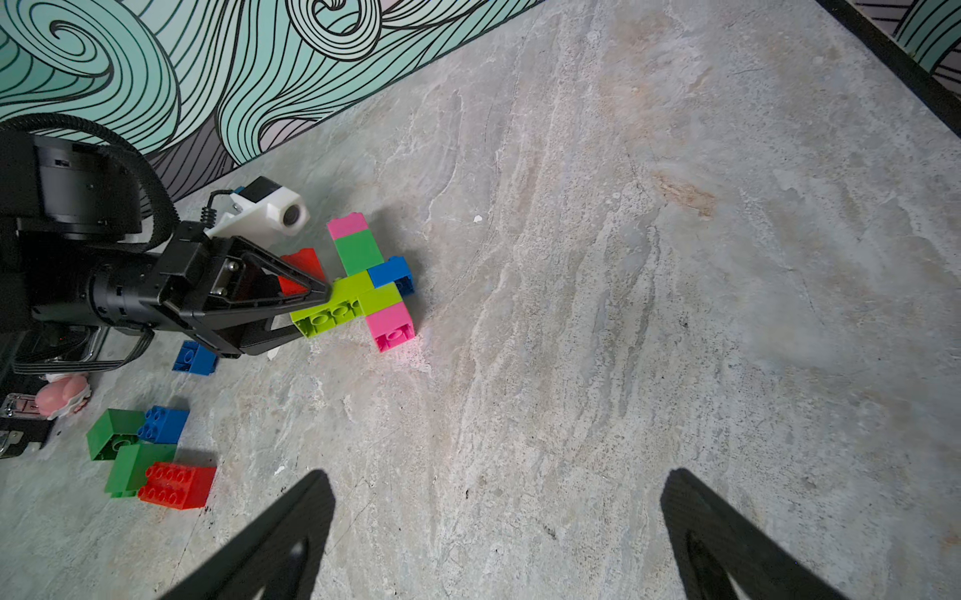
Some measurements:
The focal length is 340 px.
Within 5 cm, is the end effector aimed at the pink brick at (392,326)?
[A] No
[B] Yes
[A] No

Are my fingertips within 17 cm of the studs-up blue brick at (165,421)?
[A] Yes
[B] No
[B] No

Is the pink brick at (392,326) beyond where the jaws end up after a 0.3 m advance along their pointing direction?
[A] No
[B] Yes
[A] No

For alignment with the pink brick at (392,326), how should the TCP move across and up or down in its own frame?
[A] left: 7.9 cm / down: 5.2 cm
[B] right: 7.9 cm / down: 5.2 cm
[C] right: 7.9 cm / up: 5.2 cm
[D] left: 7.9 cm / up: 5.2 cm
[A] left: 7.9 cm / down: 5.2 cm

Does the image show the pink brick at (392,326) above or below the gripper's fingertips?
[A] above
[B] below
[A] above

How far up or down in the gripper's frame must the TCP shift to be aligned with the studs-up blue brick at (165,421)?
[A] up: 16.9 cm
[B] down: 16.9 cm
[B] down: 16.9 cm

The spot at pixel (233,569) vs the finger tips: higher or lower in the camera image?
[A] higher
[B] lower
[B] lower

